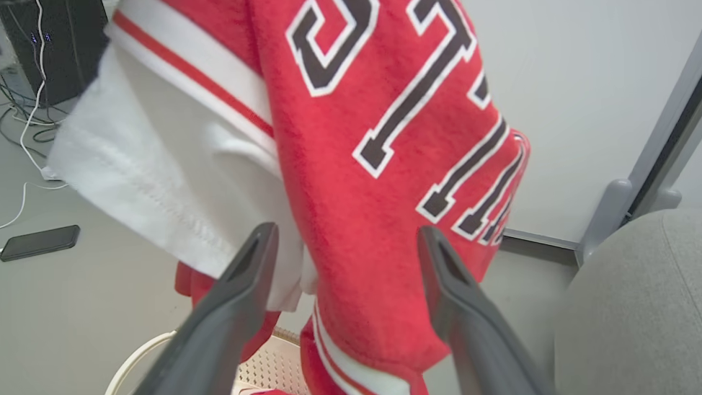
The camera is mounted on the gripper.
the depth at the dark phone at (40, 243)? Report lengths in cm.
80 cm
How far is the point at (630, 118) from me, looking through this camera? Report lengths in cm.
57 cm
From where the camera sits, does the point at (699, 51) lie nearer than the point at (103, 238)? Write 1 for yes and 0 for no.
1
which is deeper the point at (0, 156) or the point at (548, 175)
the point at (0, 156)
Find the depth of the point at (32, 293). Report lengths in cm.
69 cm
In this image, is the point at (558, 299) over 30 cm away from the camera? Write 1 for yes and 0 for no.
1
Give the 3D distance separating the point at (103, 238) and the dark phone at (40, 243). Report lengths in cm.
14 cm
